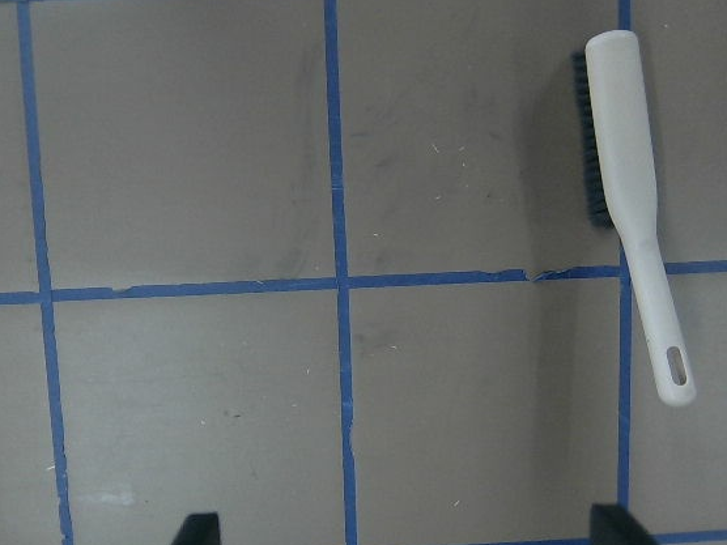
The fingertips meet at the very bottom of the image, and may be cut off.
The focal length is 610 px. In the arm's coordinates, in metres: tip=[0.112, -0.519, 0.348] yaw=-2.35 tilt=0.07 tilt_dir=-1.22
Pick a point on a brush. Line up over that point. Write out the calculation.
Brush: at (628, 199)
Going straight down, the gripper lands at: (361, 356)
Error right in the image ≈ 0.199 m
Error up in the image ≈ 0.119 m
Image right, in the arm's axes = (cos(yaw), sin(yaw)) = (cos(-2.35), sin(-2.35)) = (-0.703, -0.711)
Image up, in the arm's axes = (-sin(yaw), cos(yaw)) = (0.711, -0.703)
Move = error right × image right + error up × image up = 0.199 × (-0.703, -0.711) + 0.119 × (0.711, -0.703) = (-0.055, -0.225) m
Goal = tip + move = (0.112, -0.519) + (-0.055, -0.225) = (0.057, -0.744) m
Distance to move = √((-0.055)² + (-0.225)²) = 0.232 m
Lined up before the move (within 0.02 m)? 0.232 ≥ 0.02, so no
